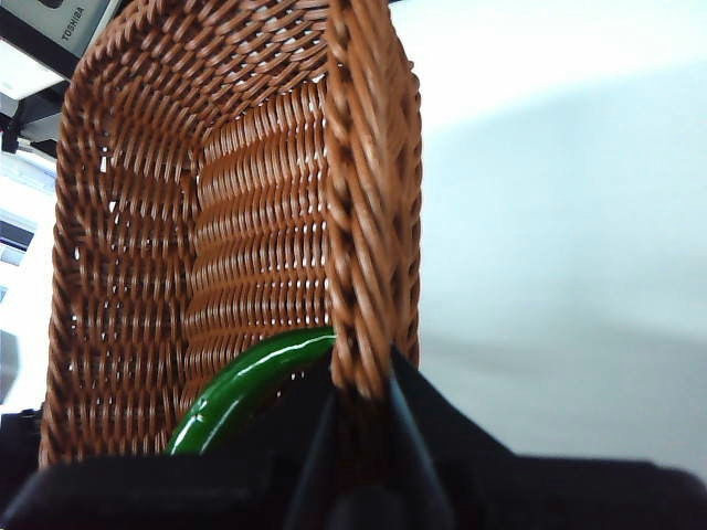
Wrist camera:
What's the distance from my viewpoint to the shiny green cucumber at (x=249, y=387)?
16.8 cm.
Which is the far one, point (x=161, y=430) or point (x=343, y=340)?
Point (x=161, y=430).
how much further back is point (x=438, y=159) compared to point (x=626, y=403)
13.3 cm.
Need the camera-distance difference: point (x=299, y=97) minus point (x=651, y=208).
-4.8 cm.
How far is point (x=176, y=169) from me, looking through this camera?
26.8 cm.
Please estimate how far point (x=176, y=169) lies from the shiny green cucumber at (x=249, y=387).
14.9 cm.
